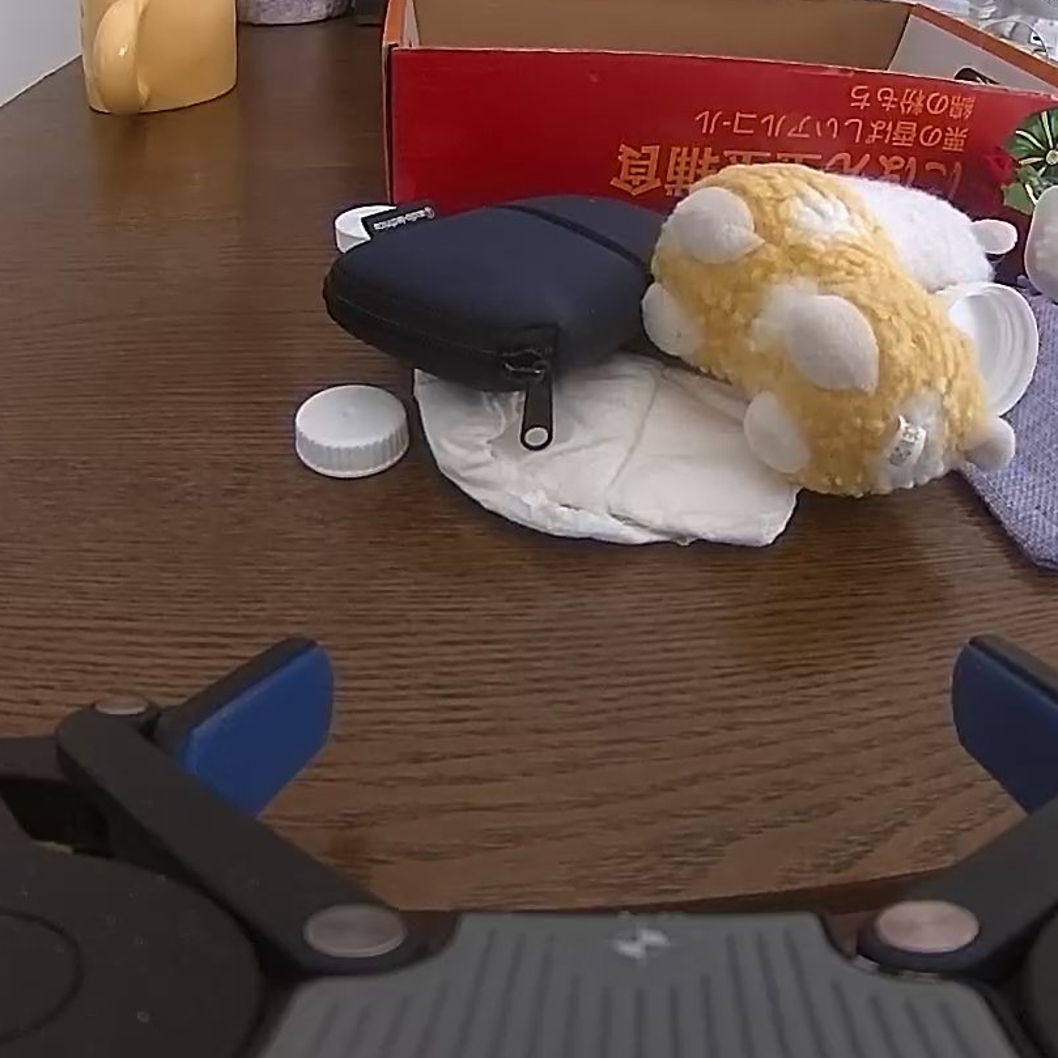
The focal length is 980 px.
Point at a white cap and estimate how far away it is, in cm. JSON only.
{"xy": [348, 432], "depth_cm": 23.7}
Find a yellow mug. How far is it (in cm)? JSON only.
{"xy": [160, 24], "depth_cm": 45.9}
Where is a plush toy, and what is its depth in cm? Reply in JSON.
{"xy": [842, 302], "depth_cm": 21.3}
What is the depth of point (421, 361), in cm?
23.0
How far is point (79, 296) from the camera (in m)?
0.305
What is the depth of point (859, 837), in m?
0.163
